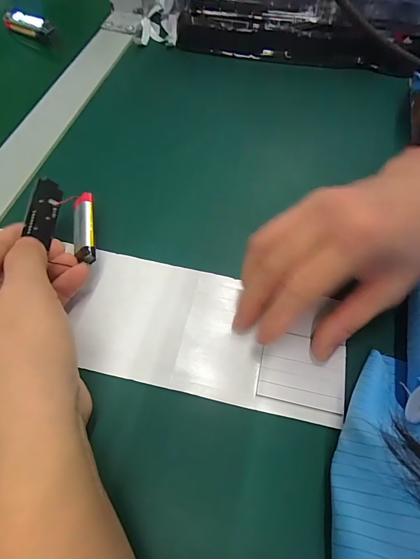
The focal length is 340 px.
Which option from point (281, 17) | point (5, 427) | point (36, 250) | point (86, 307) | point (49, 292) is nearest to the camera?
point (5, 427)

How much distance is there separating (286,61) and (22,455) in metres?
0.41

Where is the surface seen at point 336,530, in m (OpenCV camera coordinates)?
(0.054, 0.108, 0.141)

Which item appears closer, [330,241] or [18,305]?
[18,305]

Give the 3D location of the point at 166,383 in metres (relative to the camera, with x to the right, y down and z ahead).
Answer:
(-0.024, 0.059, 0.191)

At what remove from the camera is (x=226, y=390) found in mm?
192

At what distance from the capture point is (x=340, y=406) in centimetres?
18.7

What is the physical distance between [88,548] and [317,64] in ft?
1.43

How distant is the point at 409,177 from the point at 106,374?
20.9cm

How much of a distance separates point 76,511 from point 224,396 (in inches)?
3.60

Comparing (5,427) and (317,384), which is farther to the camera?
(317,384)

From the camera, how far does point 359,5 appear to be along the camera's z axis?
341 millimetres

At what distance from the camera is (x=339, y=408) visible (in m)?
0.19

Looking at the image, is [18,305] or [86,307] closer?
[18,305]

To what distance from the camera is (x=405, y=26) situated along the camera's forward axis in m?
0.35

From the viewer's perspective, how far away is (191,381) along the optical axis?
193 mm

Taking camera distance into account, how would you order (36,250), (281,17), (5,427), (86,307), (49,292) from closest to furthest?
(5,427)
(49,292)
(36,250)
(86,307)
(281,17)

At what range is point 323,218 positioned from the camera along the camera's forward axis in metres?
0.17

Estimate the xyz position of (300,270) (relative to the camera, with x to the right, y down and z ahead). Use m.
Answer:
(0.046, -0.004, 0.171)

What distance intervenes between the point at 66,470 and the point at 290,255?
0.14 meters

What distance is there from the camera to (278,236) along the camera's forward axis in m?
0.18

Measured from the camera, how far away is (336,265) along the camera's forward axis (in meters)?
0.16
